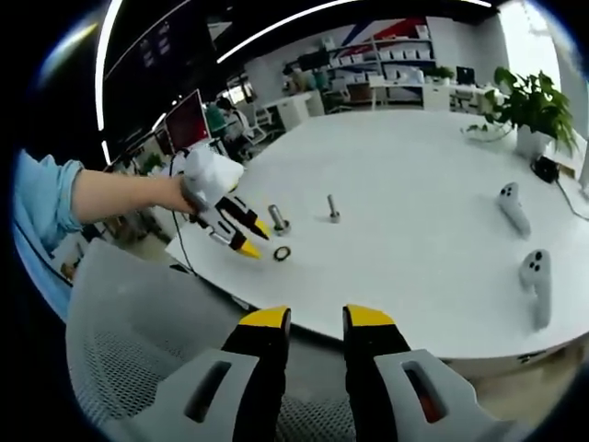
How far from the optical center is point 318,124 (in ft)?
3.369

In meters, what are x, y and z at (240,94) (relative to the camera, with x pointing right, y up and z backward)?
(-2.130, 3.989, -4.939)

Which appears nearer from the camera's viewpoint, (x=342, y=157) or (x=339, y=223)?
(x=339, y=223)

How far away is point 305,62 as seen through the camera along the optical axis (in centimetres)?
338.3

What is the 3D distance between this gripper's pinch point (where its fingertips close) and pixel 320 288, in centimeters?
17.1

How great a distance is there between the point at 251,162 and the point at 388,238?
0.735 m

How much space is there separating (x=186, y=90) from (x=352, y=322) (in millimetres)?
5847

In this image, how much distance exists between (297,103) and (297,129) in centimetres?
296.5

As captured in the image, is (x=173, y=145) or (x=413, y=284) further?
(x=173, y=145)

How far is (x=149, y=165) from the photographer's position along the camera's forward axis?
247.8 centimetres

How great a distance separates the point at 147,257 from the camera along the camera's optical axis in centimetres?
214.5

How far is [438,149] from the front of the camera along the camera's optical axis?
1.627ft

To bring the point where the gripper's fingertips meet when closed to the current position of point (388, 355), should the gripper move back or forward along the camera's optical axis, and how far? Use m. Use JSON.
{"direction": "back", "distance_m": 0.070}

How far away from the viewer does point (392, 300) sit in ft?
0.789

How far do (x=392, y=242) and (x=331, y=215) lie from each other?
133mm

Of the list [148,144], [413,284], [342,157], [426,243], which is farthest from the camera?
[148,144]

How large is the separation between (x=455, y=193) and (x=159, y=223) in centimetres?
253.7

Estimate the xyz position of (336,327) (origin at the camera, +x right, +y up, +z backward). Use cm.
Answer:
(3.8, -14.5, -23.7)

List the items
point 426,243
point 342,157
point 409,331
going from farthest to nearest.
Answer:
1. point 342,157
2. point 426,243
3. point 409,331

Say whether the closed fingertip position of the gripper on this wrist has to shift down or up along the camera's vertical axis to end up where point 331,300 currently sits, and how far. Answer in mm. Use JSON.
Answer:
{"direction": "down", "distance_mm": 62}

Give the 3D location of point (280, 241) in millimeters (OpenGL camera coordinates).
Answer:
(-58, -42, -401)

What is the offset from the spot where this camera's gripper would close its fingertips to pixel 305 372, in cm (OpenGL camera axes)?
(-1.6, -14.0, -6.9)

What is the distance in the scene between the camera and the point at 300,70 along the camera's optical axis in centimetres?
378.9

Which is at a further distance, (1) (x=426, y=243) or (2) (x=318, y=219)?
(2) (x=318, y=219)

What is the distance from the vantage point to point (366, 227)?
1.167 feet

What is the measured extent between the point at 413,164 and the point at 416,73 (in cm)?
320.5

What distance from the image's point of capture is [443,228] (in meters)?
0.295
